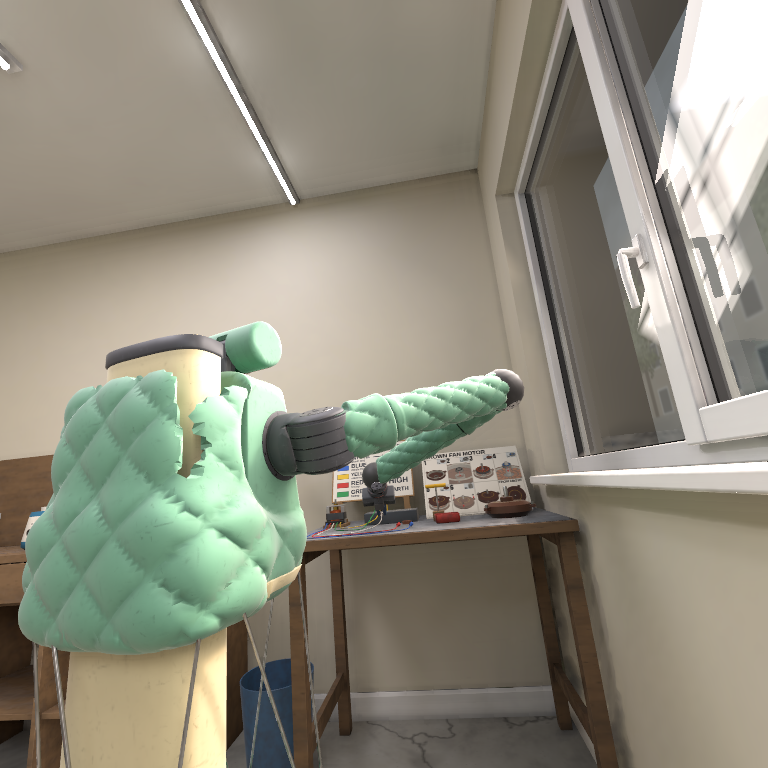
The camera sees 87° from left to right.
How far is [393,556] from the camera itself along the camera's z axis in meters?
1.843

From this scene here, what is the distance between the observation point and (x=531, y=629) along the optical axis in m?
1.702

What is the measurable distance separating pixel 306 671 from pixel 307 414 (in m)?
0.906

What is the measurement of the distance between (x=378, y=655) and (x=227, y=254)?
219.9 centimetres

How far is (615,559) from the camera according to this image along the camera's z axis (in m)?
1.010

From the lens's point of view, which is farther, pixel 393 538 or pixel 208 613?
pixel 393 538

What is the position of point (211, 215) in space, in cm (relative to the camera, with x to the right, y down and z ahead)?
(-103.1, -100.7, 242.0)

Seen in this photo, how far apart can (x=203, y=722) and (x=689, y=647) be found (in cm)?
83.2

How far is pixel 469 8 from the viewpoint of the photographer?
4.844ft

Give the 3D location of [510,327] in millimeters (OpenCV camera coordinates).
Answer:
(591, -264, 1892)

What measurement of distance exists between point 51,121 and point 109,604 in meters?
2.139

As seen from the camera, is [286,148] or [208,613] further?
[286,148]

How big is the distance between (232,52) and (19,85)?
0.862 metres

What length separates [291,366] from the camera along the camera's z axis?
2.126m

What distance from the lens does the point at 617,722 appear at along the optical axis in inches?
44.65

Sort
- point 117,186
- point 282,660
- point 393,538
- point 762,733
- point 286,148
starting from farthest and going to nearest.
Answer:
point 117,186
point 286,148
point 282,660
point 393,538
point 762,733

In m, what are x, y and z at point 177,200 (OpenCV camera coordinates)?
(-1.161, -1.031, 2.275)

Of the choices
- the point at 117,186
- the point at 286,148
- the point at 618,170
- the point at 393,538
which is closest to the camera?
the point at 618,170

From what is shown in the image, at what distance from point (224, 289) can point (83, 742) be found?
2.040 metres

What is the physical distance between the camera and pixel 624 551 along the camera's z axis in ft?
3.124

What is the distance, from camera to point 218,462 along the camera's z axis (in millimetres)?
688

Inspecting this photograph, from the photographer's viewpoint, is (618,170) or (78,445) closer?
(78,445)

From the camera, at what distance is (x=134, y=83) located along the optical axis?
162.7 centimetres
